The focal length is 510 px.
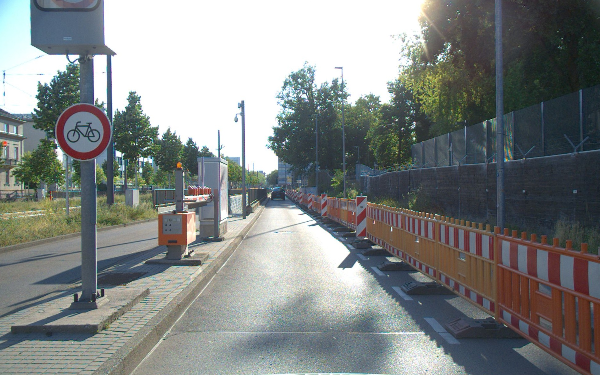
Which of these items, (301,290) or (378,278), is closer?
(301,290)

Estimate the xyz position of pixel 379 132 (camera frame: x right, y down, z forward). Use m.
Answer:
(10.82, -7.15, 68.99)

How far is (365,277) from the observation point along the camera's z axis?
9.07m

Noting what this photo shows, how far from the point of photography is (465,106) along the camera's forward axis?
46.0 meters

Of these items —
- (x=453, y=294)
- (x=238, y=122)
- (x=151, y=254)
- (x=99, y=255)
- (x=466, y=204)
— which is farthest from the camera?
(x=238, y=122)

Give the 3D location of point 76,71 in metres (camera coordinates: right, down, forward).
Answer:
(-9.00, -4.43, 20.54)

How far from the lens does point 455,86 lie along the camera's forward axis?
43917 mm

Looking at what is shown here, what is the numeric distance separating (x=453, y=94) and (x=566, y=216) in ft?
110

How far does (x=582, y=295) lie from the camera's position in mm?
3958

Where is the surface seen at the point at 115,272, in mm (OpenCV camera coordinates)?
(-3071, 1343, 8505)

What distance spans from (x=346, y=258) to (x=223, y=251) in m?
2.78

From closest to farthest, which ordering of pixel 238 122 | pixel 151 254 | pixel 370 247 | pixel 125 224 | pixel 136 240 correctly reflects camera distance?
pixel 151 254, pixel 370 247, pixel 136 240, pixel 125 224, pixel 238 122

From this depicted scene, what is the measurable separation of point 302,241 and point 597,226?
7581mm

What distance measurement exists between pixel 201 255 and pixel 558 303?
7138 mm

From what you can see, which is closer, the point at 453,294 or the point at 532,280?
the point at 532,280

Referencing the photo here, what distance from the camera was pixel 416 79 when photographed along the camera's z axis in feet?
150

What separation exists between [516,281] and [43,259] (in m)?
9.78

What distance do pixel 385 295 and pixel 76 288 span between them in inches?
175

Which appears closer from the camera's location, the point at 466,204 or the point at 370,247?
the point at 370,247

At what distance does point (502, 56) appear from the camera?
11328 millimetres

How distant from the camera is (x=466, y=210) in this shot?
1851cm

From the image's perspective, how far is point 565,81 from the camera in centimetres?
2289

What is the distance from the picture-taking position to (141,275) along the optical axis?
8.20 metres
